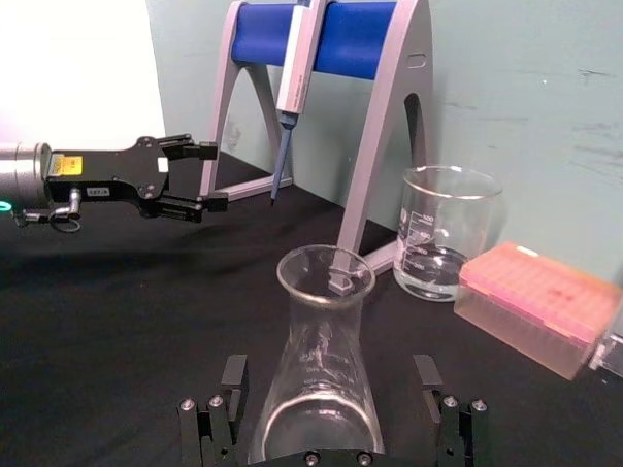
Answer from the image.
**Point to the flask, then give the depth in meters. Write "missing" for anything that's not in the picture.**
[319, 373], 0.20 metres

